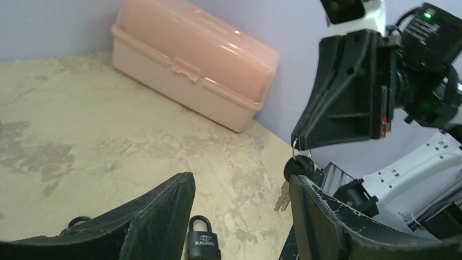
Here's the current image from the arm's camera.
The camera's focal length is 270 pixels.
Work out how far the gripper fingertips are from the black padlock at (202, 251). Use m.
About 0.324 m.
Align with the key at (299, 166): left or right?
Looks like right.
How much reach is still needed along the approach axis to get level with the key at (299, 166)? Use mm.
Roughly 45 mm.
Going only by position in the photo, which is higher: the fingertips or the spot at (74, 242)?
The fingertips are higher in the photo.
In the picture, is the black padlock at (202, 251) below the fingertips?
Yes.
